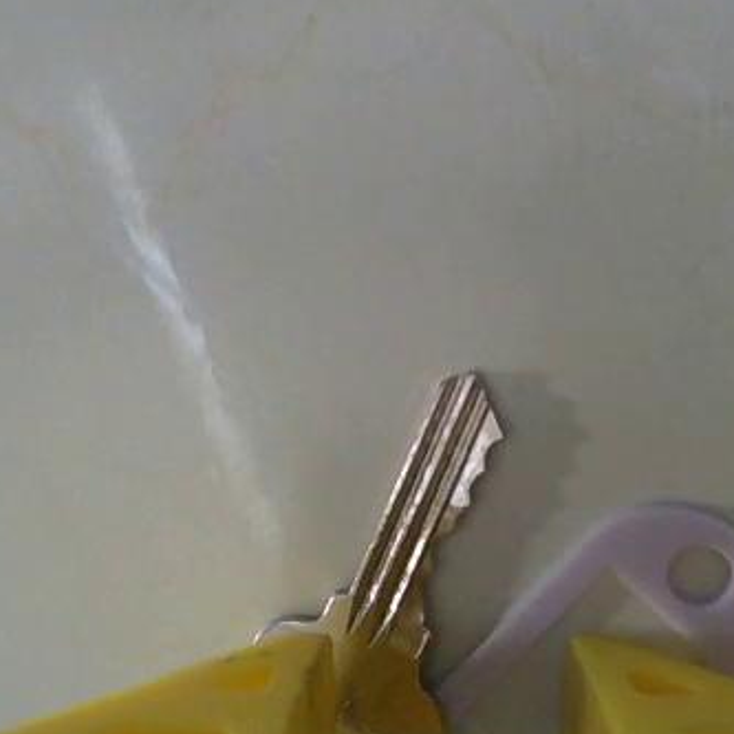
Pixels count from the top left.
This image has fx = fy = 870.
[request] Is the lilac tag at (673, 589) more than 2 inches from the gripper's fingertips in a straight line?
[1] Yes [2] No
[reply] [2]
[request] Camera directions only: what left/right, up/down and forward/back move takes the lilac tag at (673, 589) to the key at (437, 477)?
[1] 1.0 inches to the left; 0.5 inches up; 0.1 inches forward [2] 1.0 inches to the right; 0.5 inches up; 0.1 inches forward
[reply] [1]
